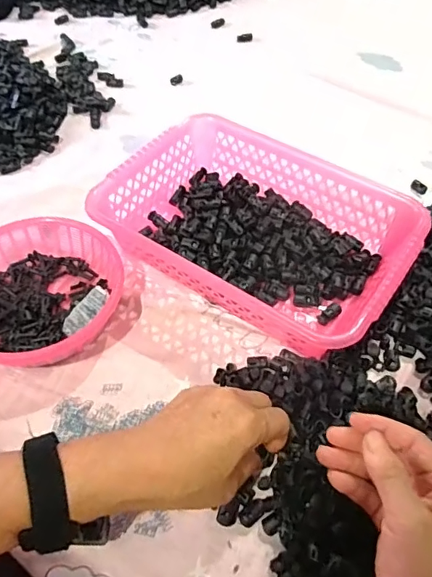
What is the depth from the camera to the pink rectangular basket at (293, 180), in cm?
53.1
